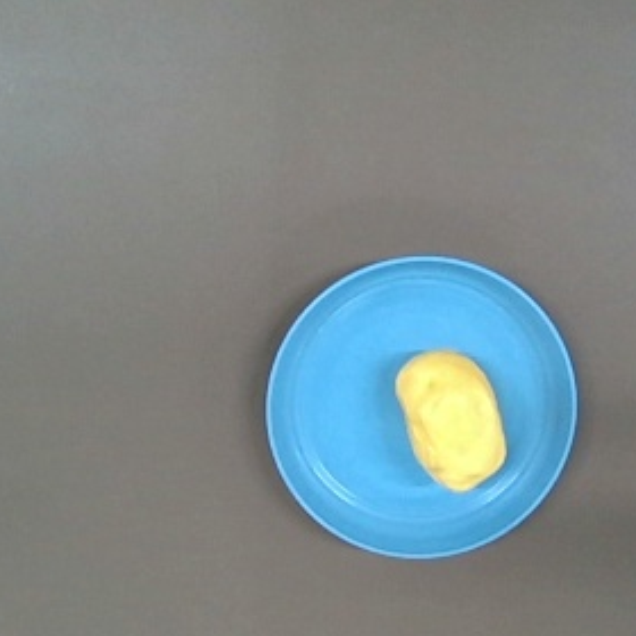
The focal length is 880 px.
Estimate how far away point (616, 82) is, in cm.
55.0
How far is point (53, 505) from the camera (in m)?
0.587
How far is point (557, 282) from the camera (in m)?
0.571
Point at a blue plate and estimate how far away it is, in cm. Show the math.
Pixel: (348, 464)
Edge pixels: (266, 407), (575, 407)
Apparent size = 575 - 266 = 309 px
Real size ≈ 19.9 cm
Distance = focal length * real size / apparent size = 880 * 19.9 / 309 = 56.7 cm
